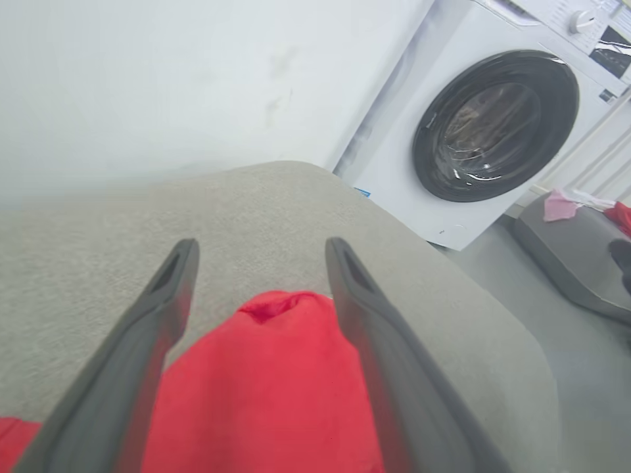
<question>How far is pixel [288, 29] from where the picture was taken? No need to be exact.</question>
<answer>Looks like 0.54 meters.</answer>
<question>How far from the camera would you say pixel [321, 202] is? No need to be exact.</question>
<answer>0.49 meters.</answer>
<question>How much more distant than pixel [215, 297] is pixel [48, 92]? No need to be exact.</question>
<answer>Something like 0.07 meters.</answer>
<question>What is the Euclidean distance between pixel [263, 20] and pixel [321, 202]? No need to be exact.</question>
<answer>Straight line: 0.31 meters.</answer>
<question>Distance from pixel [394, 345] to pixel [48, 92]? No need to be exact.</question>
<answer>approx 0.46 meters</answer>
